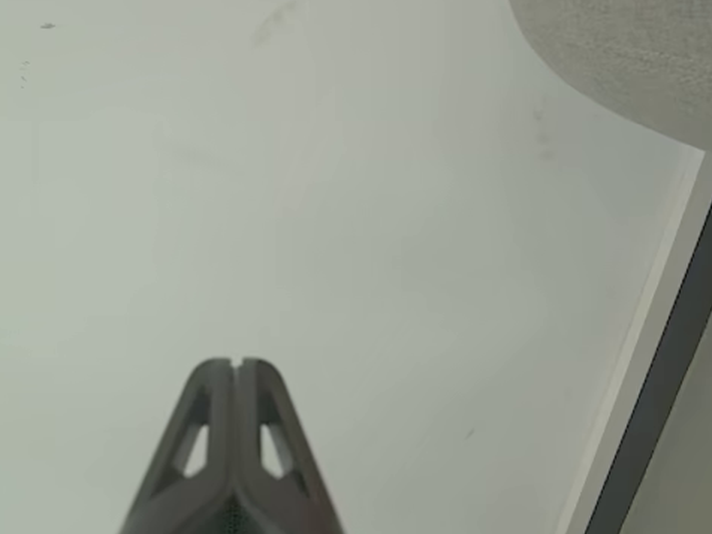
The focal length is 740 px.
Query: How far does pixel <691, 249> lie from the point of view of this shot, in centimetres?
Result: 68.2 cm
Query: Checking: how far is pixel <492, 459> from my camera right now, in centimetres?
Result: 73.7 cm
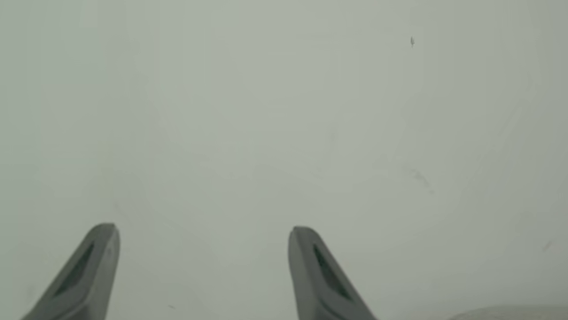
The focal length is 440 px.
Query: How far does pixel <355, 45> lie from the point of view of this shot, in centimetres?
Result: 55.6 cm
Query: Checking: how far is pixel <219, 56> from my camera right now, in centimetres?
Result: 57.6 cm
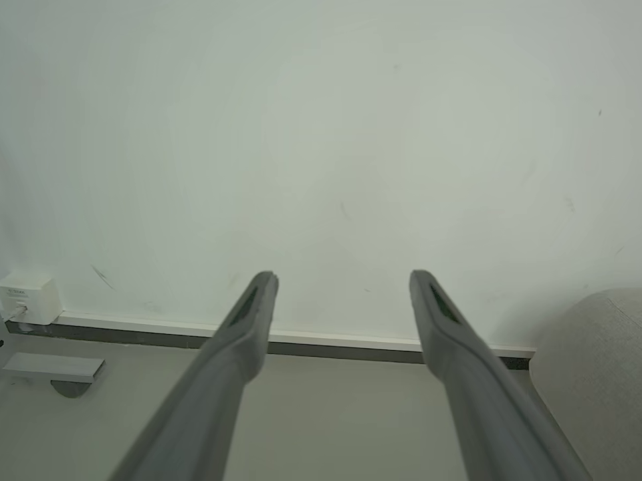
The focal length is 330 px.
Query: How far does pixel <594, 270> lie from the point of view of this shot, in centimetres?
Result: 66.7 cm
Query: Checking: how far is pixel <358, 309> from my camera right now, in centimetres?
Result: 71.2 cm
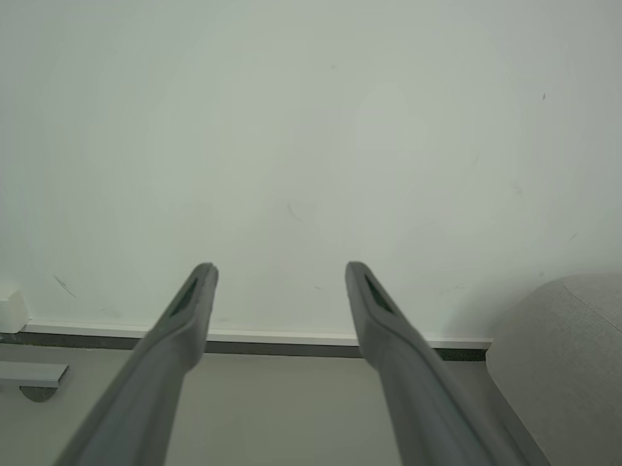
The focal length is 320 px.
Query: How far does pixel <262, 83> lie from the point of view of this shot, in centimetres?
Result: 50.5 cm
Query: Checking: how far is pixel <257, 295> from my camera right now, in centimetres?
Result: 67.6 cm
